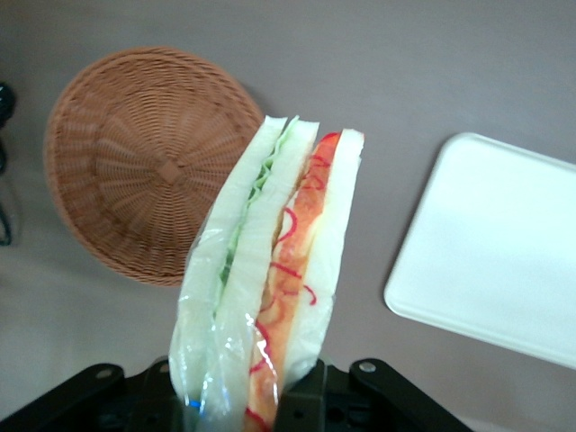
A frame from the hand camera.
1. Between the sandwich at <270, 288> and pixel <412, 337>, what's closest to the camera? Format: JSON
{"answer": "sandwich at <270, 288>"}
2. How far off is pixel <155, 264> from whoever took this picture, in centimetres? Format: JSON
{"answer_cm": 48.1}
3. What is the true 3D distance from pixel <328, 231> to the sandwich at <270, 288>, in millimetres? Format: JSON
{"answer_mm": 30}
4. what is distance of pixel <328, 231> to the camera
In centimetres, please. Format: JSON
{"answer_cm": 12.6}
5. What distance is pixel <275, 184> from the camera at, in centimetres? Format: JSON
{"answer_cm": 13.6}
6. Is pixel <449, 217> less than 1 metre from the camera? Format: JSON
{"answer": true}
